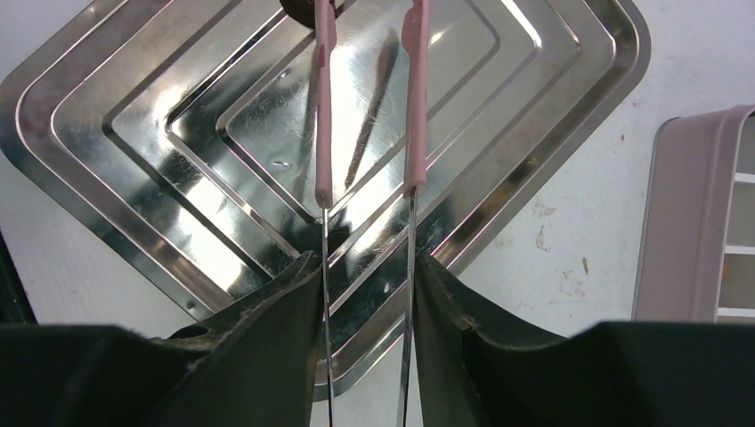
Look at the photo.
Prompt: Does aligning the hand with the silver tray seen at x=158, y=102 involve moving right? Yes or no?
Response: No.

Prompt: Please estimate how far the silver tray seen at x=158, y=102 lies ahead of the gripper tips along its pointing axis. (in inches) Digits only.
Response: 4.4

